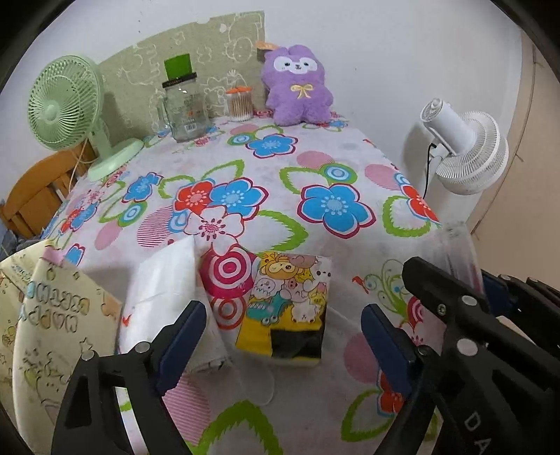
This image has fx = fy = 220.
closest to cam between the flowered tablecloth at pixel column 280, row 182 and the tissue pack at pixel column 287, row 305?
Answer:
the tissue pack
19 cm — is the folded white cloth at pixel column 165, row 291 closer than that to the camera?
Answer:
yes
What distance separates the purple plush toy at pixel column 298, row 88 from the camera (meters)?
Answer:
about 0.334 m
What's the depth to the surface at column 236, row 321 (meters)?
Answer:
about 0.148 m
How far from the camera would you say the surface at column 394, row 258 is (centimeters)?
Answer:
about 17.4 cm
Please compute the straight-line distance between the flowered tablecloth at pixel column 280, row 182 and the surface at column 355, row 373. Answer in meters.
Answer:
about 0.214 m
